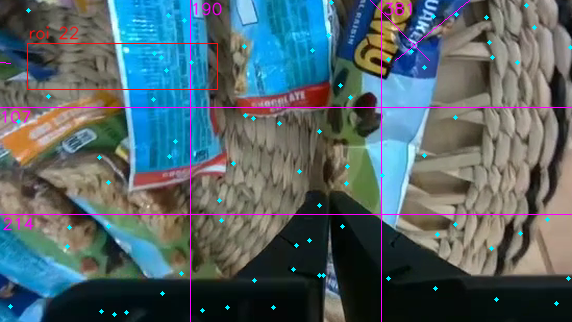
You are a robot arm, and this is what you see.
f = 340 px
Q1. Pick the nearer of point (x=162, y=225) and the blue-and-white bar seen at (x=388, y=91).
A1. The blue-and-white bar seen at (x=388, y=91).

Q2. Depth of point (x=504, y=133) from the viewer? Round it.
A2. ~0.11 metres.

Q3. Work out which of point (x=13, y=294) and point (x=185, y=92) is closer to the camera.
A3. Point (x=185, y=92).

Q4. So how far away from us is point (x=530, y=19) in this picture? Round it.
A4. ~0.10 metres.

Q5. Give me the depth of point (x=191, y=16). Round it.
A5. ~0.10 metres.

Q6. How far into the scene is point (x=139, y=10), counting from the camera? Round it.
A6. ~0.10 metres.

